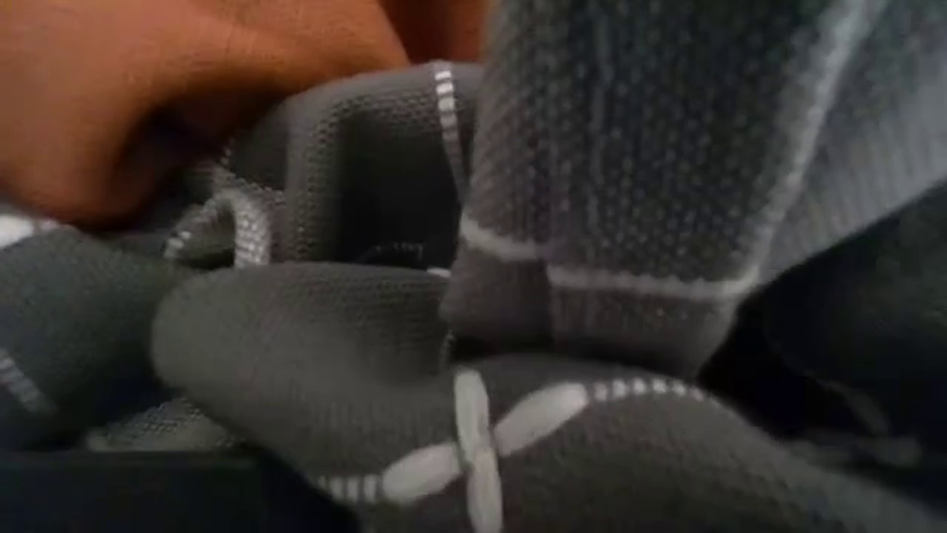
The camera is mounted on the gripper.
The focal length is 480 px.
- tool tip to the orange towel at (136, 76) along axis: 11 mm
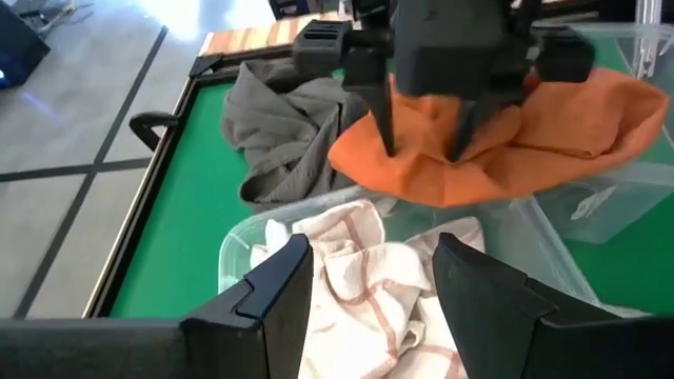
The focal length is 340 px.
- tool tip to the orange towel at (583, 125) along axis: 145 mm
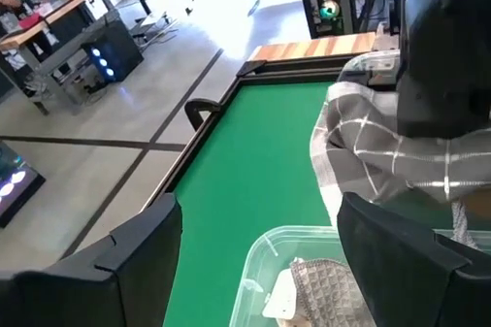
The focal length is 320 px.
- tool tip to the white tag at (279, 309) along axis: 87 mm
